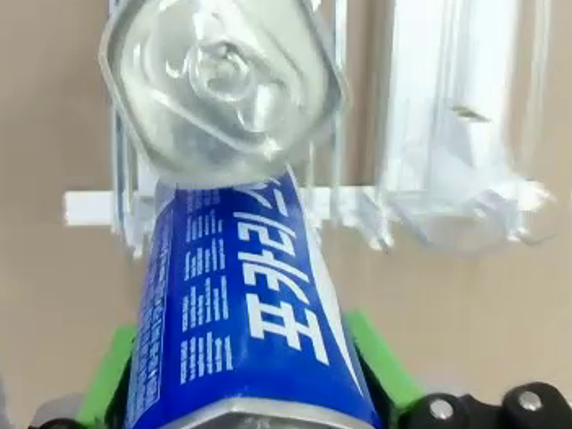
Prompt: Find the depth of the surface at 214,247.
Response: 13.7 cm

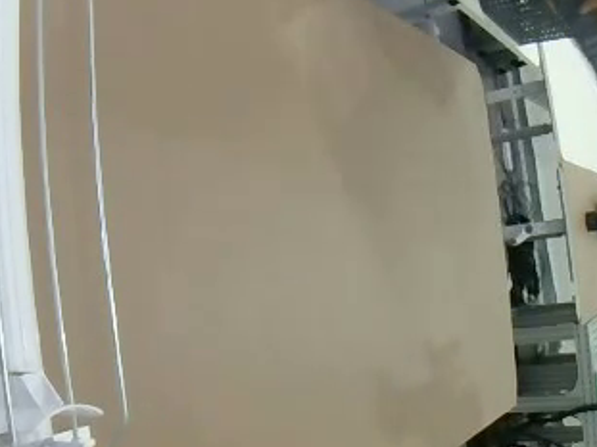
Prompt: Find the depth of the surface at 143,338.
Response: 47.4 cm

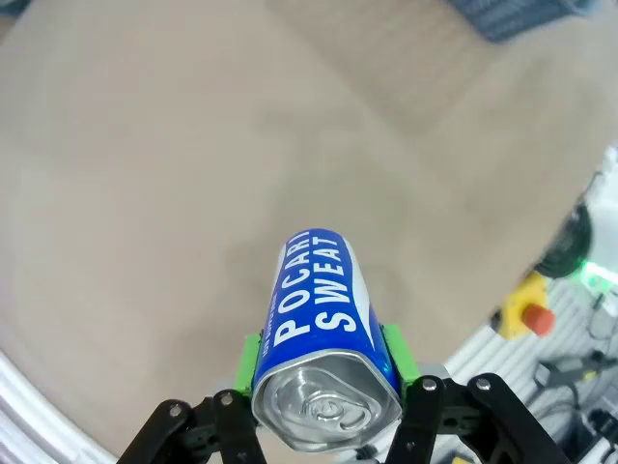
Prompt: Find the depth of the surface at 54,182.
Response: 26.4 cm

